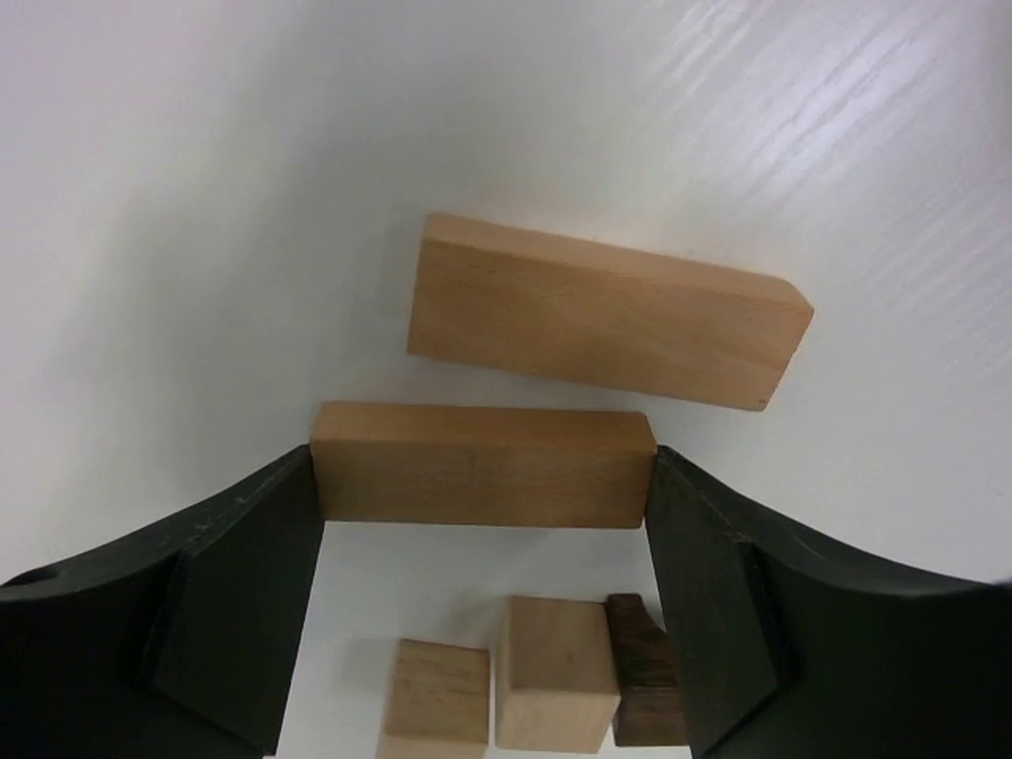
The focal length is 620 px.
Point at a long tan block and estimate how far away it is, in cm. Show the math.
Position in the image: (511, 299)
Opposite edges: (416, 282), (794, 351)
Span in pixels = √((794 − 416)² + (351 − 282)²) = 384 px
Actual span ≈ 7.4 cm
Depth = focal length × actual span / span in pixels = 620 × 7.4 / 384 = 11.9 cm
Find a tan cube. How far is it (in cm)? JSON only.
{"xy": [437, 702], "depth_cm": 17.8}
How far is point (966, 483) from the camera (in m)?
0.158
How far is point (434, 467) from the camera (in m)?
0.132
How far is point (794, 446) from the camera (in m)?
0.151
